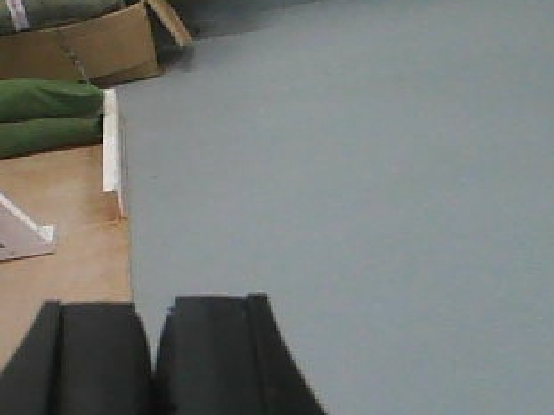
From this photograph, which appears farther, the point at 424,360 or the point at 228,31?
the point at 228,31

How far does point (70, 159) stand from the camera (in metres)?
2.310

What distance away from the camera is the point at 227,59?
2932mm

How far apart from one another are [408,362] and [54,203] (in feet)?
3.191

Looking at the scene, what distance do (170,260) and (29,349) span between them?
1773mm

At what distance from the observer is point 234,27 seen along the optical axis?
3.222m

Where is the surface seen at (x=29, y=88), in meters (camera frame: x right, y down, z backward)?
(-0.669, -0.322, -2.319)

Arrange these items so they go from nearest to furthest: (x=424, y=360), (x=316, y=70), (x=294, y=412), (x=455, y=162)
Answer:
(x=294, y=412), (x=424, y=360), (x=455, y=162), (x=316, y=70)

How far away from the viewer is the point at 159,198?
6.959ft

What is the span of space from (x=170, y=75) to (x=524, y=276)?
4.815 feet

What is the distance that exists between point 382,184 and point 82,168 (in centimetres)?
76.3

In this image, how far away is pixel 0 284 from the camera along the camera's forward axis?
1.814 m

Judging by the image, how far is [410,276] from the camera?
1761 mm

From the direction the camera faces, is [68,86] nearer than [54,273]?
No

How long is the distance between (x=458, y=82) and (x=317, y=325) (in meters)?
1.176

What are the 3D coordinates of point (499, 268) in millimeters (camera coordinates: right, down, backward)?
(415, 111, -1772)

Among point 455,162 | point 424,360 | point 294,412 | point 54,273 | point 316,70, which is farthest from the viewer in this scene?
point 316,70

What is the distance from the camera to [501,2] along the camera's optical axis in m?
3.167

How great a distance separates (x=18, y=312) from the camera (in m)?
1.714

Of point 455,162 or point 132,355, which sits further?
point 455,162

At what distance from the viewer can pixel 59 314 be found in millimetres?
122

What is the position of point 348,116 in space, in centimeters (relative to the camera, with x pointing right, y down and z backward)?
(19.3, -24.8, -244.4)

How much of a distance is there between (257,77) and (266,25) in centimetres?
50.0
